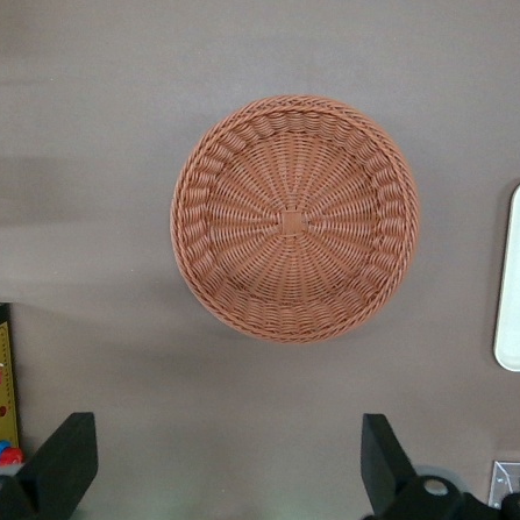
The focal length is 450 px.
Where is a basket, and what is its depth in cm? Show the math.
Location: (294, 214)
Edges: (171, 219), (418, 219)
Size in the image = 418 - 171 = 247 px
True size: about 29.0 cm
Depth = focal length * true size / size in the image = 450 * 29.0 / 247 = 52.8 cm
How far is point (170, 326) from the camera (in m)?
0.619
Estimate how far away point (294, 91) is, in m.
0.554
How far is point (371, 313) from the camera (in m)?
0.556
